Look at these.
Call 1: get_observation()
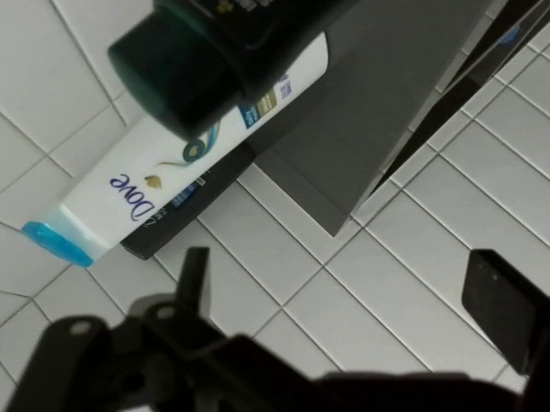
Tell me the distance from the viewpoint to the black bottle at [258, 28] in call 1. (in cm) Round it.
Around 13 cm.

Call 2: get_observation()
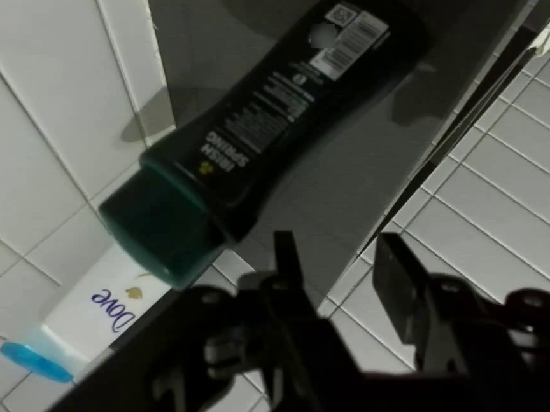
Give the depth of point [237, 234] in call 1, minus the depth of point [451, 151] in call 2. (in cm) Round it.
-15 cm.

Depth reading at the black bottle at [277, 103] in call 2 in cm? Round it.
Around 16 cm.

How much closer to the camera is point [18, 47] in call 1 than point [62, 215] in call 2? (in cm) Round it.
11 cm.

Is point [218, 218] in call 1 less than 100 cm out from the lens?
Yes.

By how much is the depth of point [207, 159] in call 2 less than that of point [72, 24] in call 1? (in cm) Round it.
18 cm.

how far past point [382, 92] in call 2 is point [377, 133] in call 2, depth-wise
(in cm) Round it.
Around 7 cm.

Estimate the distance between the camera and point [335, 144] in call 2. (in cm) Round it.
Around 29 cm.

